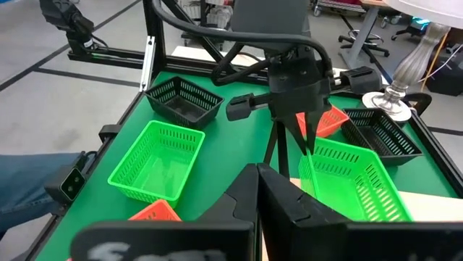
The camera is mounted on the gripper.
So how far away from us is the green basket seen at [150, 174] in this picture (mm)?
Approximately 440 mm.
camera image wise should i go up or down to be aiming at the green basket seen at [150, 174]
Go down.
